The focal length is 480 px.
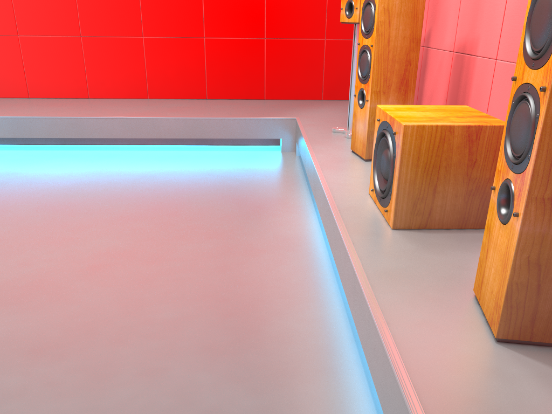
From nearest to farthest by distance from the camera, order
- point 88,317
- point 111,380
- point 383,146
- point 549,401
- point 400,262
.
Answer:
1. point 549,401
2. point 111,380
3. point 400,262
4. point 88,317
5. point 383,146

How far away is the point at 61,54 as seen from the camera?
394 centimetres

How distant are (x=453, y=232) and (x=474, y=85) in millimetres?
1072

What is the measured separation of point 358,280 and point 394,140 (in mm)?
527

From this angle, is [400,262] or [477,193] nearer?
[400,262]

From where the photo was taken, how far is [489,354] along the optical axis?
3.36ft

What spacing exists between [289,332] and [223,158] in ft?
6.59

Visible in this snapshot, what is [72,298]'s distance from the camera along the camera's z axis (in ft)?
5.44

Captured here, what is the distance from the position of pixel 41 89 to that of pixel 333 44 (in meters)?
2.49

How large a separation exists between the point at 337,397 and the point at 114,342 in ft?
2.24

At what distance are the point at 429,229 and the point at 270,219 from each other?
892mm

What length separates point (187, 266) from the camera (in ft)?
6.16

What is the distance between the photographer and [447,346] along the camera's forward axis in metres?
1.04

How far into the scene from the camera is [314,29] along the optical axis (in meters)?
3.94

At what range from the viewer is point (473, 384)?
3.08 feet

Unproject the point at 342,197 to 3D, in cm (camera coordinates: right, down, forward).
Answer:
(26, -4, 191)

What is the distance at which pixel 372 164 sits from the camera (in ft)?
6.21

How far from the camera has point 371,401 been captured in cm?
123

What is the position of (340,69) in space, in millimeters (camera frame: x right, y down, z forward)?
(553, -1168, 4070)

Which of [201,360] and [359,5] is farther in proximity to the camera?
[359,5]

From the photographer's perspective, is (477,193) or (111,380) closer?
(111,380)

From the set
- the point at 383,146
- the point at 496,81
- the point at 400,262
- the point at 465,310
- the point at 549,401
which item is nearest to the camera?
the point at 549,401

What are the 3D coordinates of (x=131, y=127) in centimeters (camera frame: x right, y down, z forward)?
(-102, -56, 338)
